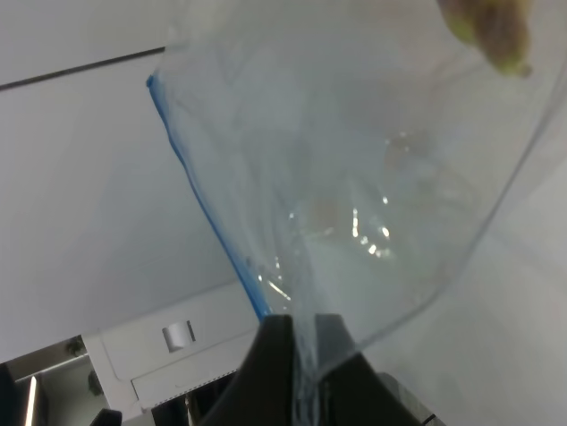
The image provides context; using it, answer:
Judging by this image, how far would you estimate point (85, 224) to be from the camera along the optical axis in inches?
26.80

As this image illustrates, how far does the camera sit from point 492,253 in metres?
0.30

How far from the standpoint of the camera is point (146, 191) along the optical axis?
2.279 feet

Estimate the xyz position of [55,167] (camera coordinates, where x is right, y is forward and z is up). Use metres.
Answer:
(-0.260, 0.629, 0.052)

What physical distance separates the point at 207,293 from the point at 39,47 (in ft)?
1.36

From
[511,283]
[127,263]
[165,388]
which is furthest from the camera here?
[165,388]

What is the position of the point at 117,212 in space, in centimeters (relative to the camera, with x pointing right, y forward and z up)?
(-20.9, 69.1, 0.1)

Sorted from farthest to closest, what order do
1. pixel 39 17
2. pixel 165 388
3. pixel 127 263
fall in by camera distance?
pixel 165 388
pixel 127 263
pixel 39 17

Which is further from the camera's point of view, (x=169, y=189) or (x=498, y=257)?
(x=169, y=189)

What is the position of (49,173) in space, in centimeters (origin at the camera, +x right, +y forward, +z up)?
(-26.7, 62.9, 4.6)

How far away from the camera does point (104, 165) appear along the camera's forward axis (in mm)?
650

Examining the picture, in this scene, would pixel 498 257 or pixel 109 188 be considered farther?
pixel 109 188

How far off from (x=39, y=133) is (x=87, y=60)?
9.8 centimetres

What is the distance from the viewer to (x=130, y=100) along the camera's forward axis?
0.62m

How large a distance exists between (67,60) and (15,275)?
0.907 ft

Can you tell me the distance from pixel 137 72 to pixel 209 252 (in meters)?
0.29

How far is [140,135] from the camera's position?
0.65 metres

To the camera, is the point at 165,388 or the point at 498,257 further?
the point at 165,388

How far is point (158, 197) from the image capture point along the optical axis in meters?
0.71

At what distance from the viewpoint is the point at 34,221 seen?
2.138 feet

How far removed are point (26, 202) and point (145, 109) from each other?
0.570 ft

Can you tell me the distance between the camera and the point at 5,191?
61.9 cm

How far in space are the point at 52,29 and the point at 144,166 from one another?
0.19 m
